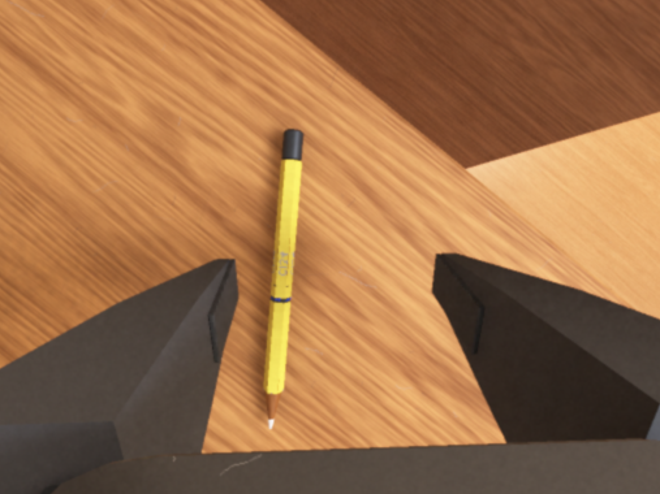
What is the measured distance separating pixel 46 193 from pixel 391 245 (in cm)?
16.7

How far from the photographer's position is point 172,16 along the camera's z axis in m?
0.163

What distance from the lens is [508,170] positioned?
3.655 ft

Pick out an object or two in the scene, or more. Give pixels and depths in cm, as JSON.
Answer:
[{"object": "pencil", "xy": [283, 268], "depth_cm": 16.7}]

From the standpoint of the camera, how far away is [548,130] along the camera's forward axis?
585 mm

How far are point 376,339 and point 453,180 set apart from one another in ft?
0.277

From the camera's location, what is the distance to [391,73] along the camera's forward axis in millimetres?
763

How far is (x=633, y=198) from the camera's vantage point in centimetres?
113.9

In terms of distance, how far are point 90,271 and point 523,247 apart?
0.207 meters

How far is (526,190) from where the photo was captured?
3.681ft

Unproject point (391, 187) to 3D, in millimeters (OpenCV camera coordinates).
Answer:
(29, -28, 175)

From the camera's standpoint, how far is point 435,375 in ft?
0.604

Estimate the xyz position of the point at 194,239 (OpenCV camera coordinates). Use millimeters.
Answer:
(-65, -4, 173)

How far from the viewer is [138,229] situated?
17.1 cm

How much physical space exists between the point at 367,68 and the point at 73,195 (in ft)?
2.553
